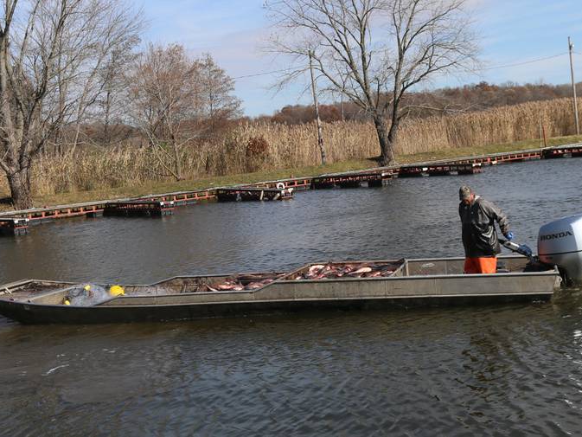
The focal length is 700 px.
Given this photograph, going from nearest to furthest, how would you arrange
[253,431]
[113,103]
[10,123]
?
[253,431]
[10,123]
[113,103]

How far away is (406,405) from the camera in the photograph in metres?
8.01

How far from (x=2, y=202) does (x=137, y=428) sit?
29.1m

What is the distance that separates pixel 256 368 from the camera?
980 cm

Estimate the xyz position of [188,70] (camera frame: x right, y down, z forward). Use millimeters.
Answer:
(-7551, -10943, 51433)

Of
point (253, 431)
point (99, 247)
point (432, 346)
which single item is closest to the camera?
point (253, 431)

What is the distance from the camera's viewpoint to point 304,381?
9.09 metres

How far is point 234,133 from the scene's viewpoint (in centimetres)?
4359

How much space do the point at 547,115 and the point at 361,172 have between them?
17.6 m

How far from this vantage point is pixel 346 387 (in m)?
8.75

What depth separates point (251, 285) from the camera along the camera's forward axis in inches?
502

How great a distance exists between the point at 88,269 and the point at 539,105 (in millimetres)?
39369

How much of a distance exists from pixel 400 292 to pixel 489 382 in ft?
10.4

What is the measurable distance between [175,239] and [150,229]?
11.3 feet

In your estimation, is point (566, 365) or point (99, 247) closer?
point (566, 365)

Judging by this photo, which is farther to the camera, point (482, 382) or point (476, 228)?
point (476, 228)

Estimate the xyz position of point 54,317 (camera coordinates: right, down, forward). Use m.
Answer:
(-4.38, 1.82, 12.86)

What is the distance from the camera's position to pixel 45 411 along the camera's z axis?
9.07 m

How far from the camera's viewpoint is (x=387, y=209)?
24658 mm

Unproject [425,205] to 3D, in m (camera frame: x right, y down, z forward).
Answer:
(4.76, -0.46, 24.50)

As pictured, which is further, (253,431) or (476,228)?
(476,228)

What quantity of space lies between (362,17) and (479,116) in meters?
11.1

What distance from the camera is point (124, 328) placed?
12342 mm
